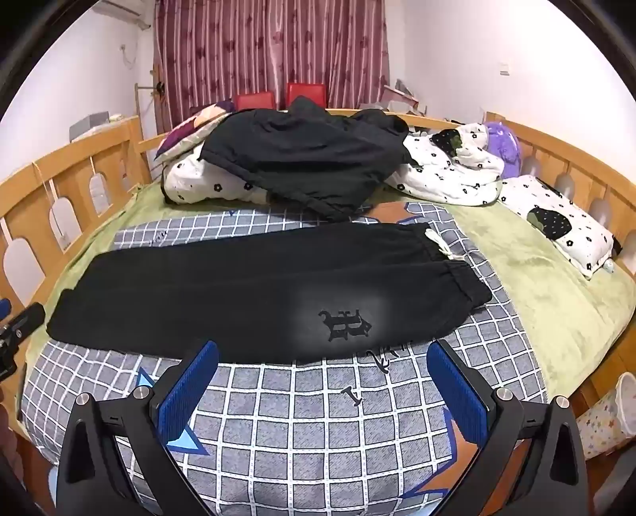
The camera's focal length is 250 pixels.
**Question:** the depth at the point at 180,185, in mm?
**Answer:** 661 millimeters

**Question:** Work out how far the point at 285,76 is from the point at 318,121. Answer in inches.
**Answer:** 74.6 inches

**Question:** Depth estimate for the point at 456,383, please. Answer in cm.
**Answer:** 7.8 centimeters

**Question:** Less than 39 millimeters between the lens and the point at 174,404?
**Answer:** No

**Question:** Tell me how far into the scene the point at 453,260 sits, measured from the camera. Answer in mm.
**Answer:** 427 millimeters

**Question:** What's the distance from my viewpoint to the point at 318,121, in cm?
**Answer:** 58.3 centimeters

